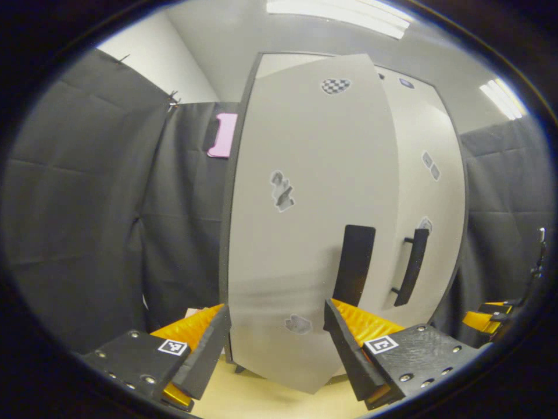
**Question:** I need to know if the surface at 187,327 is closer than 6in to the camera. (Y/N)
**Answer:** Y

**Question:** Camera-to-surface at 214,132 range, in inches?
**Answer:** about 39.0in

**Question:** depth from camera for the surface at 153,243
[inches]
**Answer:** about 34.2in

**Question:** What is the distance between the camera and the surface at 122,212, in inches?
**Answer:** about 28.4in

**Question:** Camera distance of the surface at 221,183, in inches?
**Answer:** about 38.3in

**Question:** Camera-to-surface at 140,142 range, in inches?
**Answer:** about 30.9in

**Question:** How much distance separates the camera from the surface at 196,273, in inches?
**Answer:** about 35.6in

